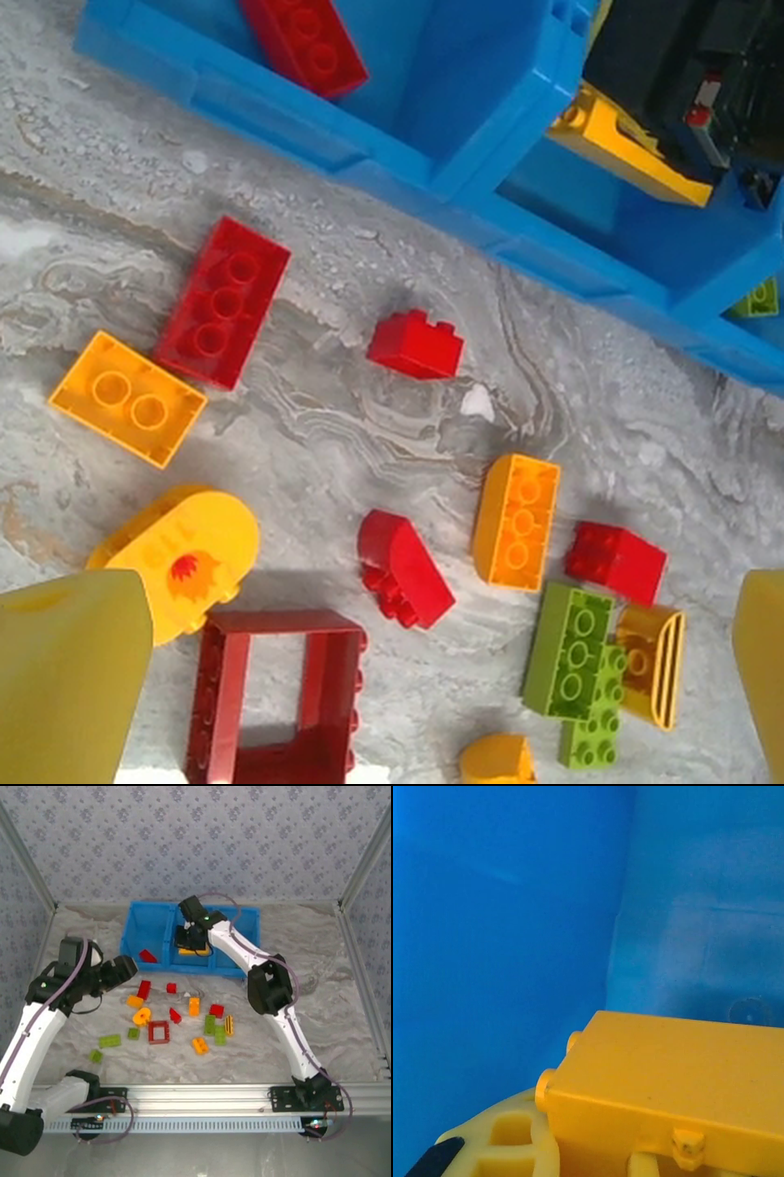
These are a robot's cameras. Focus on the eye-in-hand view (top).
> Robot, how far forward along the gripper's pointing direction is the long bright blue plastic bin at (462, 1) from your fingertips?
Roughly 12.3 inches ahead of the tips.
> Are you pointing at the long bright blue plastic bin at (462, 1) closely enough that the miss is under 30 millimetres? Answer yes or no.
no
